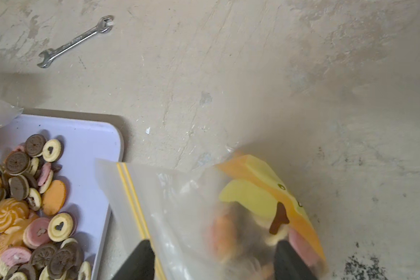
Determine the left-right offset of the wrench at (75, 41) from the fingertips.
Left 22.9 cm.

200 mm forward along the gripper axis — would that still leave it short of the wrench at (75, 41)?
Yes.

